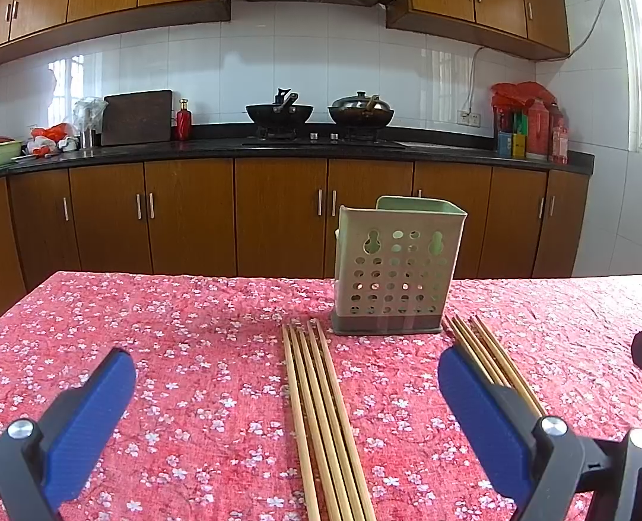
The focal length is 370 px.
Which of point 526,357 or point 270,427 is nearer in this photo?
point 270,427

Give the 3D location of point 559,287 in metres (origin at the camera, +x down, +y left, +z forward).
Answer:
(0.050, -0.424, 0.546)

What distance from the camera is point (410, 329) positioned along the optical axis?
40.5cm

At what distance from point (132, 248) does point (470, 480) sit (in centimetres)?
156.5

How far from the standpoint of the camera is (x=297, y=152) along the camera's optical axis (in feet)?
4.649

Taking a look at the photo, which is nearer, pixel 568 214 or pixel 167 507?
pixel 167 507

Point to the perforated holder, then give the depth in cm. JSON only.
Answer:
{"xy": [394, 267], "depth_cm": 37.5}

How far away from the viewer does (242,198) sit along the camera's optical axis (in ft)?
4.751

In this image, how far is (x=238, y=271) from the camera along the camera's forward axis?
5.120 feet

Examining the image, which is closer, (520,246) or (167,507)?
(167,507)

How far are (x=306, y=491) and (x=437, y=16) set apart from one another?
196.8 centimetres

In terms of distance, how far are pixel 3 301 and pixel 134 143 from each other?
1096 mm

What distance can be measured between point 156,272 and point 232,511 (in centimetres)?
148.7

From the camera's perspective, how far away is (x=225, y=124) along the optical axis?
1.846 meters

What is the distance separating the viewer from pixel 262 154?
1399 mm

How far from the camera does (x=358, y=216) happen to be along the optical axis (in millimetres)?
348

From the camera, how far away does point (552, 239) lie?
173.4 centimetres

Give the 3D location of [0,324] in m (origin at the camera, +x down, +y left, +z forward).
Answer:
(0.087, 0.407, 0.327)
